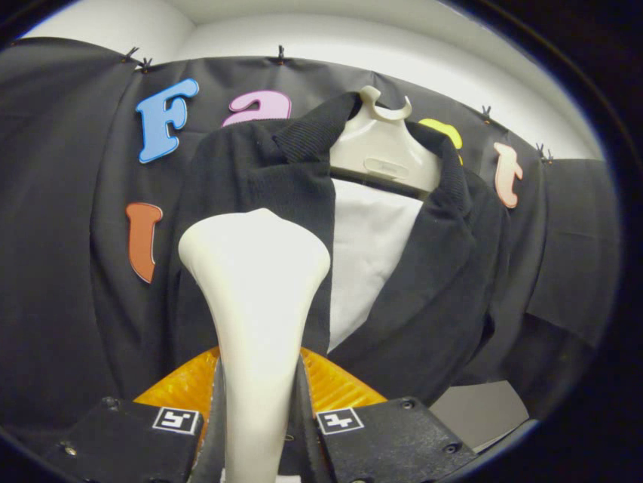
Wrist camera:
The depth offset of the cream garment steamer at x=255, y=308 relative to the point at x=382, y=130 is -10 cm.
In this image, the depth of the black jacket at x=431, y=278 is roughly 20 cm.
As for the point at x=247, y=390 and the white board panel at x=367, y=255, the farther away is the white board panel at x=367, y=255.
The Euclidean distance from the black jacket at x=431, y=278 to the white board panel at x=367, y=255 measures 7 cm.
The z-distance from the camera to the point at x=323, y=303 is 19 cm.
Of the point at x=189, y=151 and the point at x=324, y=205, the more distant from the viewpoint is the point at x=189, y=151.
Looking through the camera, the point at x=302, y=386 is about 9 cm away.
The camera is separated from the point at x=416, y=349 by 19 cm.
